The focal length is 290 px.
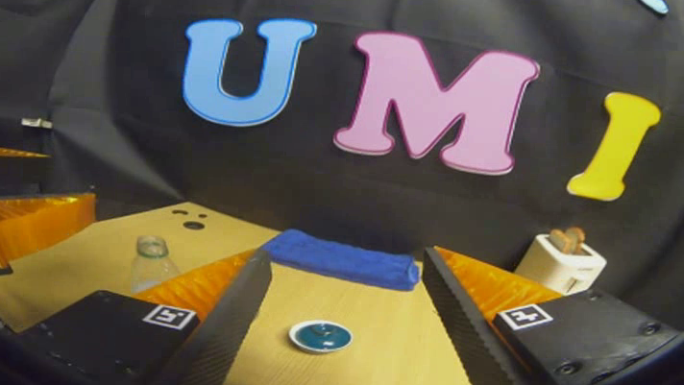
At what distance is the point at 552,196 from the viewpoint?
0.525 metres

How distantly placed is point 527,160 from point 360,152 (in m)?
0.360

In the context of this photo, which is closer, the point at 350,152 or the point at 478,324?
the point at 478,324

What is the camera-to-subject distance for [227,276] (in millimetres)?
118

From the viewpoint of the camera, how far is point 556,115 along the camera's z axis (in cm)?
46.2

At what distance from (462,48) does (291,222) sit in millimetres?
584

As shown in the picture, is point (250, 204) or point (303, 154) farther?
point (250, 204)

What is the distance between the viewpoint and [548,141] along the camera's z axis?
48.7 cm

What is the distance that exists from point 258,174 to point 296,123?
17.0 cm

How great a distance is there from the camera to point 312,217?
67.8 centimetres

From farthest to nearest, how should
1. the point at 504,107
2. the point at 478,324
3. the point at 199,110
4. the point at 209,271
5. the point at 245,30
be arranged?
the point at 199,110, the point at 245,30, the point at 504,107, the point at 209,271, the point at 478,324

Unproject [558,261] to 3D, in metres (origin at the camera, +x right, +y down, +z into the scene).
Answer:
(0.456, 0.188, 0.463)

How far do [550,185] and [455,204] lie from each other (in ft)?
0.773

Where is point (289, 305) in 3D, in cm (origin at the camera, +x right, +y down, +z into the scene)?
(-9.8, 24.6, 50.2)

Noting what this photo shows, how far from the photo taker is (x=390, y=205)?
24.29 inches

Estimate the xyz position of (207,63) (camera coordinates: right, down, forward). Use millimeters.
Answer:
(-336, -345, 587)

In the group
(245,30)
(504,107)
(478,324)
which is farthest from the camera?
(245,30)

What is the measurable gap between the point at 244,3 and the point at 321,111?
38.3cm

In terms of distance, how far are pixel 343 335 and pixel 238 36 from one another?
0.733 metres

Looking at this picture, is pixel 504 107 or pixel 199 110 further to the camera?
pixel 199 110

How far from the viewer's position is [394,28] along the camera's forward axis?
0.478m

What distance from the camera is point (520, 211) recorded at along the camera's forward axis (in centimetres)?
55.6

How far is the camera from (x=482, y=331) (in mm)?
73
